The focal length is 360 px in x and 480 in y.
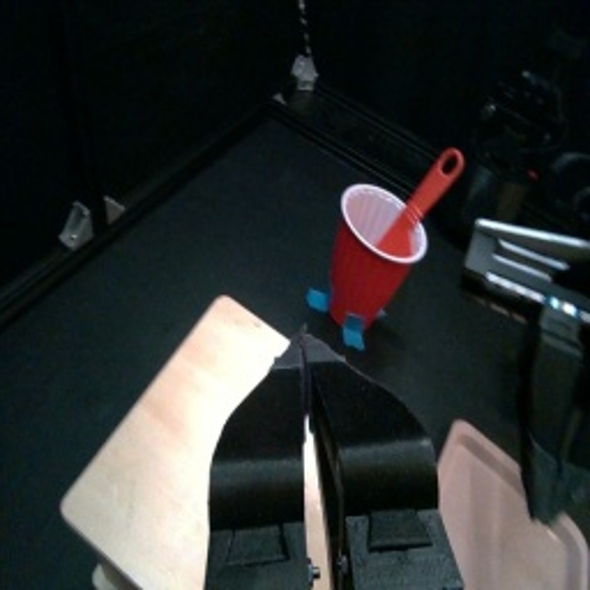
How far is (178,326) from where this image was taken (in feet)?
1.23

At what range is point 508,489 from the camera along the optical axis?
0.36 meters

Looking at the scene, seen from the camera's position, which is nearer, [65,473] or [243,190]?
[65,473]

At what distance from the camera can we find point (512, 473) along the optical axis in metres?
0.36

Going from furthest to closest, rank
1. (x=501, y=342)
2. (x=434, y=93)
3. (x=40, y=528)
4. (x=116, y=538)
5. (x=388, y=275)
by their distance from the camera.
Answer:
(x=434, y=93) → (x=501, y=342) → (x=388, y=275) → (x=40, y=528) → (x=116, y=538)

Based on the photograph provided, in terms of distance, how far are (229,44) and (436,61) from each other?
1.177ft

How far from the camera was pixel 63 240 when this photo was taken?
0.36m

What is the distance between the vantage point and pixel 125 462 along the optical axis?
0.653 feet

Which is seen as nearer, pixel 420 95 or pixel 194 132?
pixel 194 132

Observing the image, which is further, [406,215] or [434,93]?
[434,93]

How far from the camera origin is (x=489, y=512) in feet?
1.12

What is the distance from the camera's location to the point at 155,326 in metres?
0.37

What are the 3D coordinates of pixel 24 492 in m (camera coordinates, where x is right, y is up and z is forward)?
(-0.203, -0.109, 0.266)

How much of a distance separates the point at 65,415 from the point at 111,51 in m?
0.26

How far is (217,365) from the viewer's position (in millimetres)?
241

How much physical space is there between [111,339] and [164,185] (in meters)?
0.17

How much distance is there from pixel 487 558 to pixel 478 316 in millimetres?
248

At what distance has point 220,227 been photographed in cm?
46.5

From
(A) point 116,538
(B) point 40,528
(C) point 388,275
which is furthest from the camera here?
(C) point 388,275

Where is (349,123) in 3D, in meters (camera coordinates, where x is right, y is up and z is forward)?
(0.101, 0.249, 0.686)

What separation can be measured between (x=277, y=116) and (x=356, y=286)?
362 millimetres

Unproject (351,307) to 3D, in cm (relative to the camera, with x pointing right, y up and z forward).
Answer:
(6.1, -0.8, 40.1)

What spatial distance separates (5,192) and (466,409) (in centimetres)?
47.6
